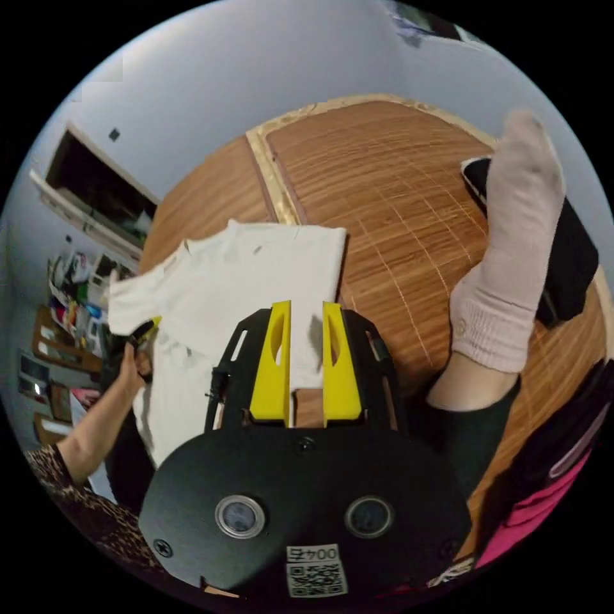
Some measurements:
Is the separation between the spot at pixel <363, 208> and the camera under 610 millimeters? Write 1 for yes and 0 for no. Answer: 1
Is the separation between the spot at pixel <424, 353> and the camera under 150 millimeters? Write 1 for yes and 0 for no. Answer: 0
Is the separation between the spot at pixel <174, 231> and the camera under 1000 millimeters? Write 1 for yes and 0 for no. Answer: 1
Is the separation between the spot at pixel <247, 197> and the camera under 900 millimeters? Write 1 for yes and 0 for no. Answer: 1
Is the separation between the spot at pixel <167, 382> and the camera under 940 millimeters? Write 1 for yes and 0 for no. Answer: 1
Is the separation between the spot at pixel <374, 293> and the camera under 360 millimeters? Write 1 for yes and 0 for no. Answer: 1
